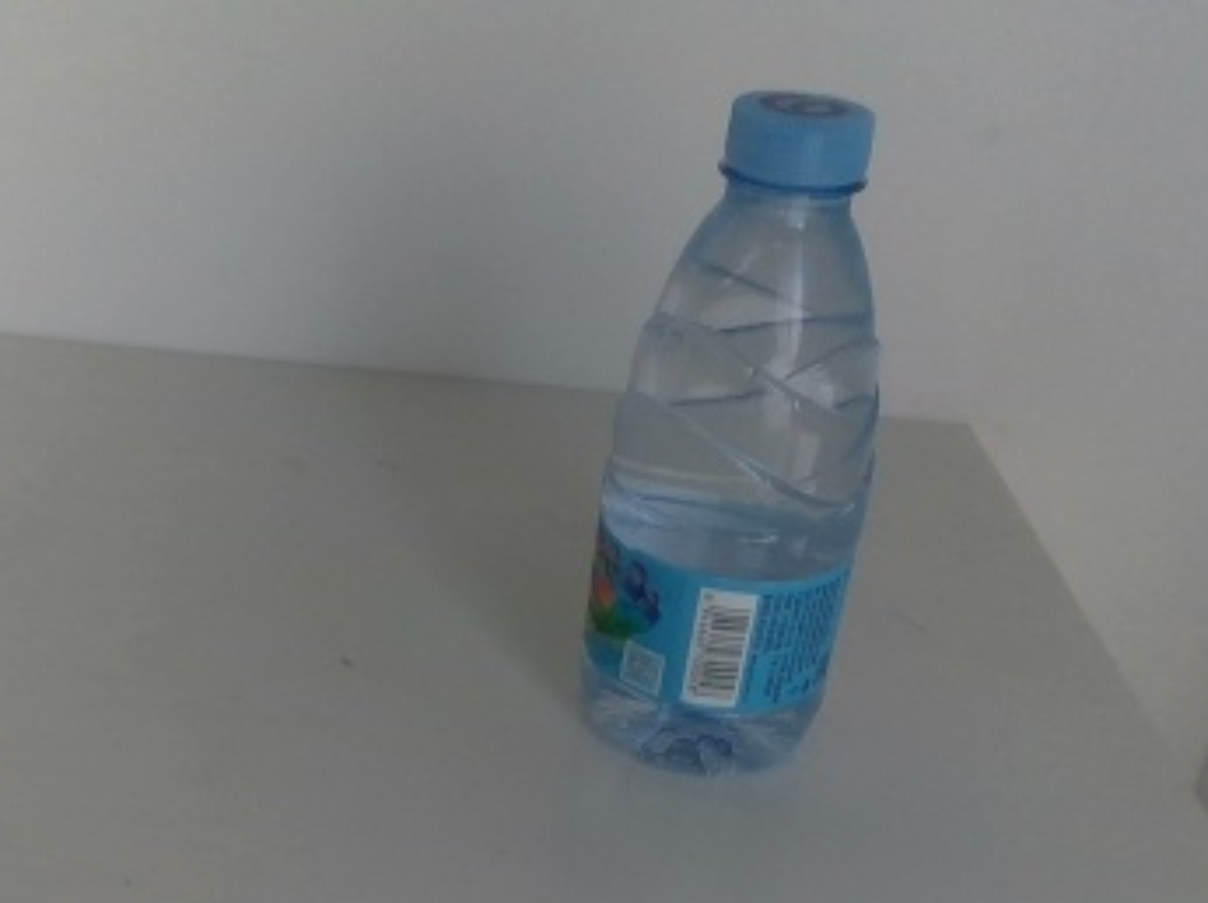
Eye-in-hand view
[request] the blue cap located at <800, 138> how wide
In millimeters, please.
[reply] 31 mm
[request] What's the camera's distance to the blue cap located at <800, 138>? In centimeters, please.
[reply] 34.4 cm
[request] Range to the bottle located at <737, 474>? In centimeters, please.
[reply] 37.7 cm
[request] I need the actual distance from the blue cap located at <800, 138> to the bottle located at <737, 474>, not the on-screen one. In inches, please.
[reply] 3.0 in
